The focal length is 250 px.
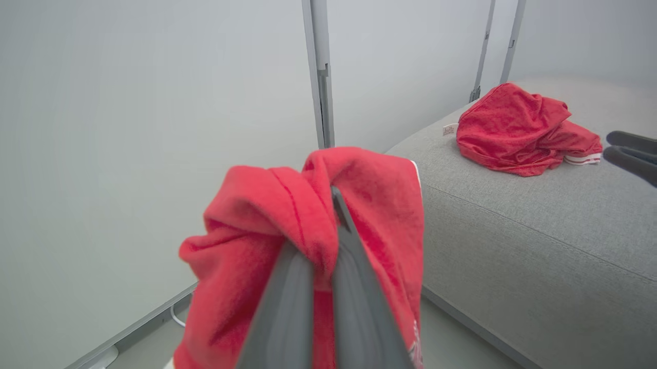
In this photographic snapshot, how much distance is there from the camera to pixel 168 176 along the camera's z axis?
1.681 feet

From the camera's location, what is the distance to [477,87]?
146.5cm

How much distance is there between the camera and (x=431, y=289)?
50.0cm

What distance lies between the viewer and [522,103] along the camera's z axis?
40.7cm

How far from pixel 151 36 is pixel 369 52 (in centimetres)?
58.6

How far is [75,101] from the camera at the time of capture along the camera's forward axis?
0.378 meters

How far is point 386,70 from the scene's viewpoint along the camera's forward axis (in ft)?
2.861

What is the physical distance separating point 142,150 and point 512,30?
5.311 feet

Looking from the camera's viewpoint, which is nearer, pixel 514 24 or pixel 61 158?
pixel 61 158

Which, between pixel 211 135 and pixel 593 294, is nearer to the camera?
pixel 593 294

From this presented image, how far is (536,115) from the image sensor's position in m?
0.401

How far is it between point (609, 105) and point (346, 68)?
0.701m

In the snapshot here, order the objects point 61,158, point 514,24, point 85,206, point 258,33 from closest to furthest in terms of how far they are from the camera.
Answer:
point 61,158 → point 85,206 → point 258,33 → point 514,24

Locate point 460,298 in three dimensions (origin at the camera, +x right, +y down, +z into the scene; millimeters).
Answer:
(238, 221, 449)

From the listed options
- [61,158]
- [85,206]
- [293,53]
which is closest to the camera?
[61,158]

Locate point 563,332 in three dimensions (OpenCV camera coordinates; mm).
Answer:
(321, 215, 325)

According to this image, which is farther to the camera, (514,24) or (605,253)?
(514,24)

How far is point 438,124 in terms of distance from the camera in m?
0.670

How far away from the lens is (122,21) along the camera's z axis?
1.263 feet

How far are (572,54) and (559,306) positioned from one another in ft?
3.966

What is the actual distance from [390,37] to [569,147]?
0.631 m

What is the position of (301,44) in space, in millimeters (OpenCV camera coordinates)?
(-70, -329, 620)

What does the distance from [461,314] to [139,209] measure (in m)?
0.668
